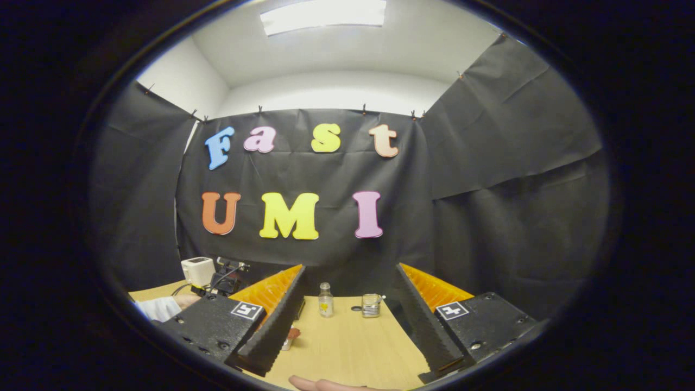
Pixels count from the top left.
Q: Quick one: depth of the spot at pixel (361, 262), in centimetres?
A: About 96.7 cm.
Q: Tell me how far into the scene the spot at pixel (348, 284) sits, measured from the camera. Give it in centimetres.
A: About 92.9 cm.
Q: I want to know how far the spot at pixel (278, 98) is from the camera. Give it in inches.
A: About 56.4 in.
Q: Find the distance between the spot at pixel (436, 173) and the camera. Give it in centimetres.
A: About 99.6 cm.
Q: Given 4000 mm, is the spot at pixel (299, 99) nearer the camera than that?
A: Yes.
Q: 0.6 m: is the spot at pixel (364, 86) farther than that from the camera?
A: Yes.
